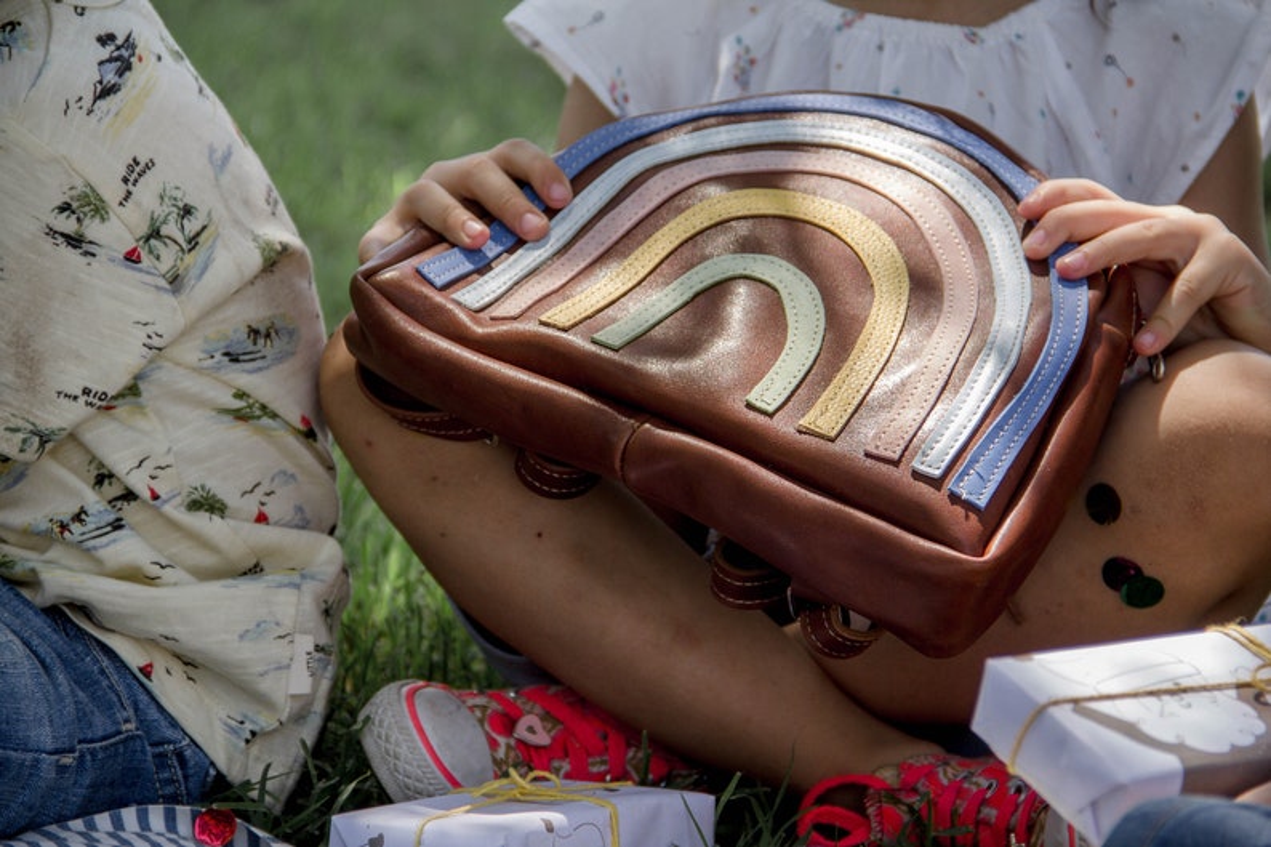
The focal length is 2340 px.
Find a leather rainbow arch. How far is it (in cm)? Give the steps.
Pixel: (802, 292)
Endpoints: (423, 263), (1081, 340)
Size in pixels = √((1081 - 423)² + (340 - 263)²) = 662 px
Physical size ≈ 26.6 cm
Depth = focal length · physical size / size in pixels = 2340 · 26.6 / 662 = 94.0 cm
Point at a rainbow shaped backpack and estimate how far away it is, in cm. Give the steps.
Pixel: (778, 356)
Endpoints: (368, 266), (1105, 420)
Size in pixels = √((1105 - 368)² + (420 - 266)²) = 753 px
Physical size ≈ 29.2 cm
Depth = focal length · physical size / size in pixels = 2340 · 29.2 / 753 = 90.7 cm
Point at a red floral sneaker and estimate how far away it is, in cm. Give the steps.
Pixel: (500, 740)
Endpoints: (362, 730), (695, 772)
Size in pixels = √((695 - 362)² + (772 - 730)²) = 336 px
Physical size ≈ 14.0 cm
Depth = focal length · physical size / size in pixels = 2340 · 14.0 / 336 = 97.5 cm
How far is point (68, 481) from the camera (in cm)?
93.2
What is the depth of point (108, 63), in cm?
93.2
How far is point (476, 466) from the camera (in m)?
1.002
